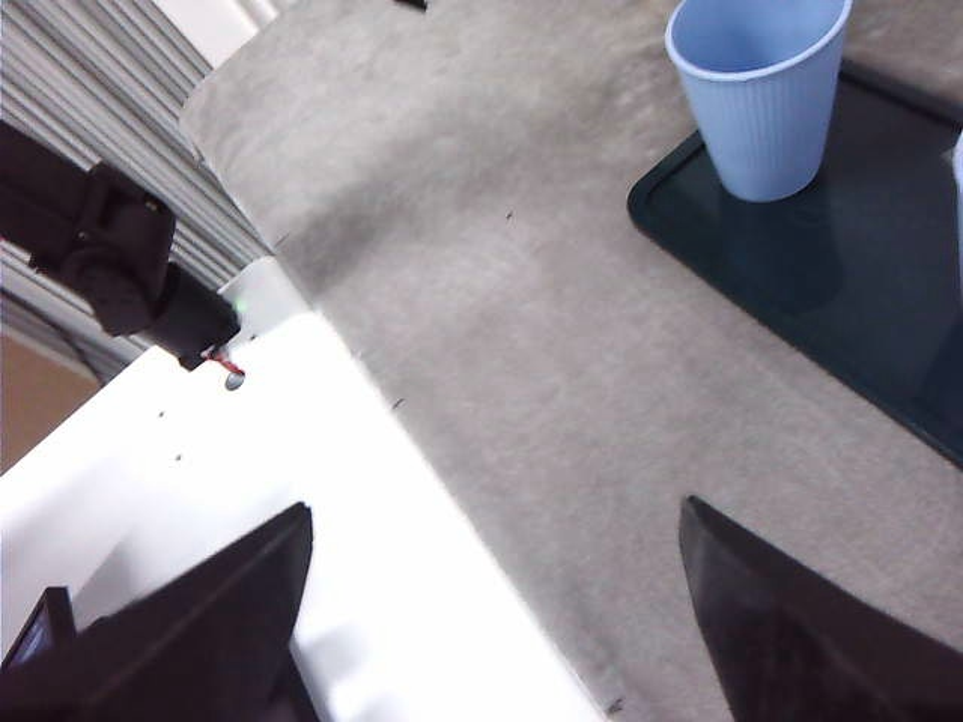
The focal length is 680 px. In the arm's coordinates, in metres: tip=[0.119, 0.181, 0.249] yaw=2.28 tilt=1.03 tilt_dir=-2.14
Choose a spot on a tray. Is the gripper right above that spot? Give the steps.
Tray: at (844, 285)
Where the gripper would land: (717, 696)
Error right in the image ≈ 0.101 m
Error up in the image ≈ 0.188 m
Image right, in the arm's axes = (cos(yaw), sin(yaw)) = (cos(2.28), sin(2.28)) = (-0.651, 0.759)
Image up, in the arm's axes = (-sin(yaw), cos(yaw)) = (-0.759, -0.651)
Move = error right · image right + error up · image up = 0.101 · (-0.651, 0.759) + 0.188 · (-0.759, -0.651) = (-0.208, -0.046) m
New position = tip + move = (0.119, 0.181) + (-0.208, -0.046) = (-0.089, 0.135) m
Length of the move = √((-0.208)² + (-0.046)²) = 0.213 m
Lined up (within 0.02 m)? 0.213 ≥ 0.02, so no
